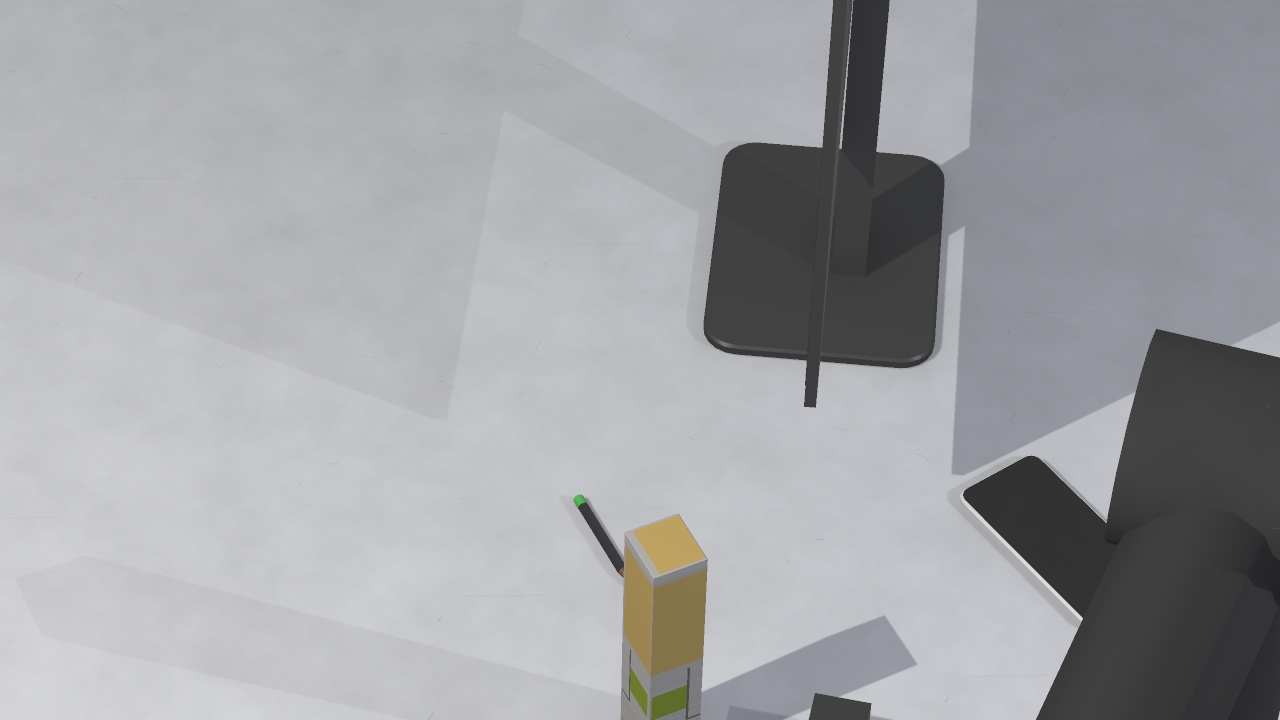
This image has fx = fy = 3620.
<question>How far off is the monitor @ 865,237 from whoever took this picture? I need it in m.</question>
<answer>2.66</answer>
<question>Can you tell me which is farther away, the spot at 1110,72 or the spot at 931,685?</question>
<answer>spot at 1110,72</answer>
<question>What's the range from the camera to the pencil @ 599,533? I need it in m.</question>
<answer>2.51</answer>
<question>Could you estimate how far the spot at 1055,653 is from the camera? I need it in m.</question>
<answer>2.46</answer>
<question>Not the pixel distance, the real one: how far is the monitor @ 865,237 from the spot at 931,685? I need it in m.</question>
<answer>0.38</answer>
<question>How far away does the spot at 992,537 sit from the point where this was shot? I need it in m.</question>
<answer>2.53</answer>
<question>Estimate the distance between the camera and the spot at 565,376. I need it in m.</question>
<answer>2.63</answer>
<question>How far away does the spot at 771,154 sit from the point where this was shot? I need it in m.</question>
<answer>2.78</answer>
